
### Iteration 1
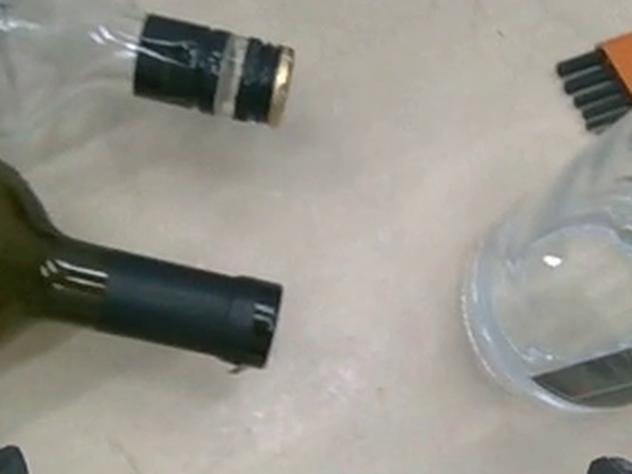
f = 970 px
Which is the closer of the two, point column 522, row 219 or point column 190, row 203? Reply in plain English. It's point column 522, row 219.
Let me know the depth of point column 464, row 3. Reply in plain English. 43.9 cm or so.
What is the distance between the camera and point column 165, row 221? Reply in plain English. Somewhere near 38.7 cm.
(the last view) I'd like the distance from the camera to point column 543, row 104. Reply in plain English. The depth is 43.1 cm.

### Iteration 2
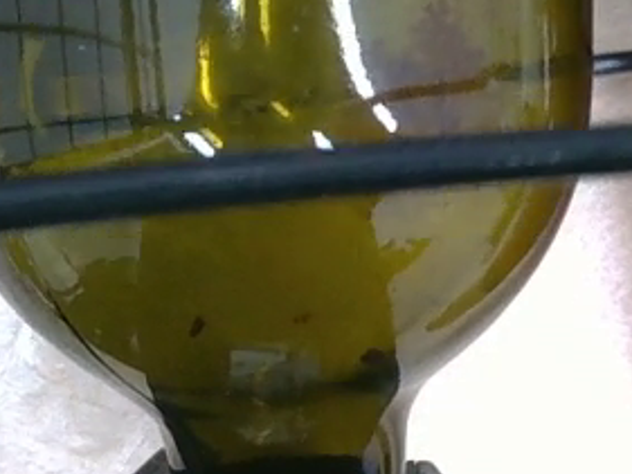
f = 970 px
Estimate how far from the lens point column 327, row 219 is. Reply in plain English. That's 9.0 cm.
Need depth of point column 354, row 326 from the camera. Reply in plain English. Depth: 9.6 cm.
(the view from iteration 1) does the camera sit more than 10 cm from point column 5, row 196 Yes.
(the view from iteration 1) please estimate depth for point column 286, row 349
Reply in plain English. I'd say 38.1 cm.
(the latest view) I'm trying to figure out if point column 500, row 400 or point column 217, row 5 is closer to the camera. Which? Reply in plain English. That's point column 217, row 5.
